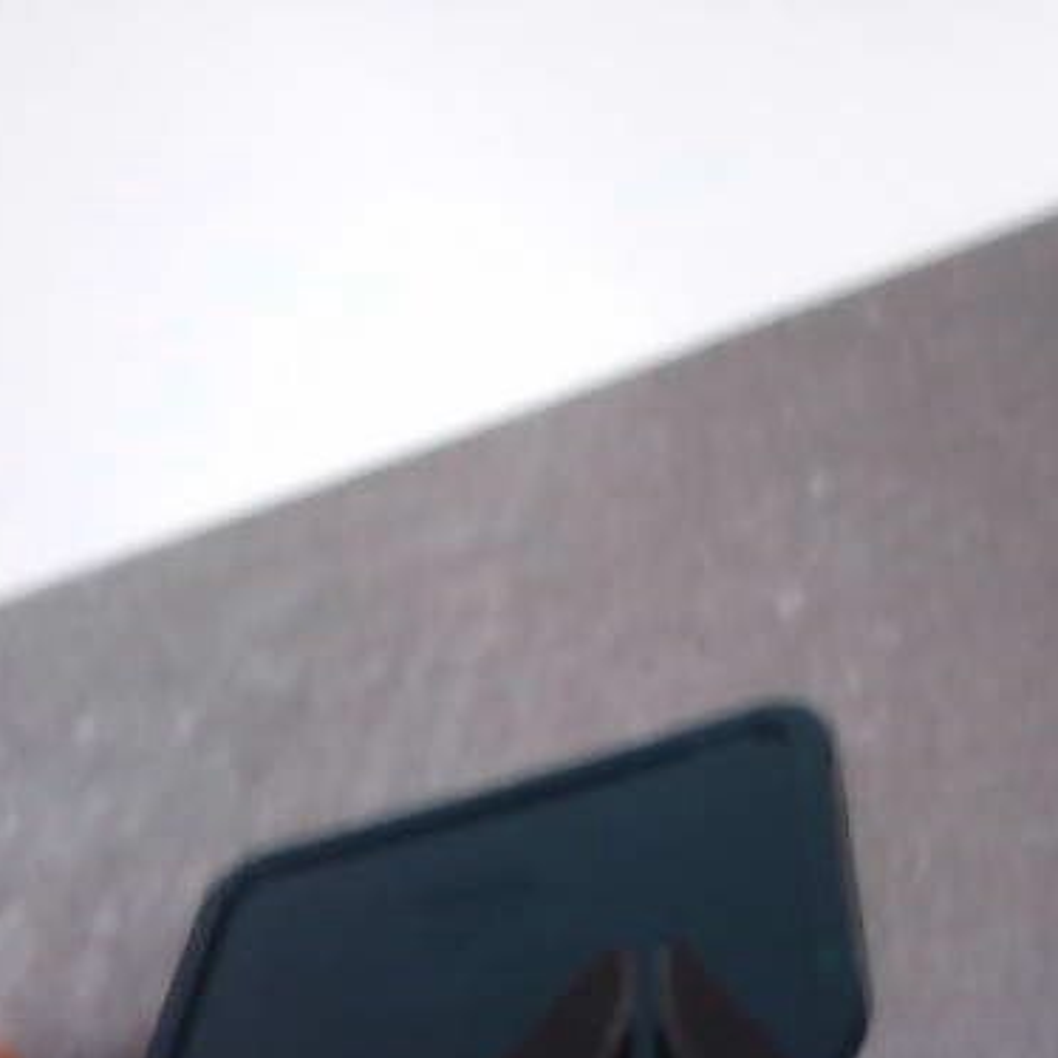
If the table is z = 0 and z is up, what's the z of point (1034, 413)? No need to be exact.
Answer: 0 inches
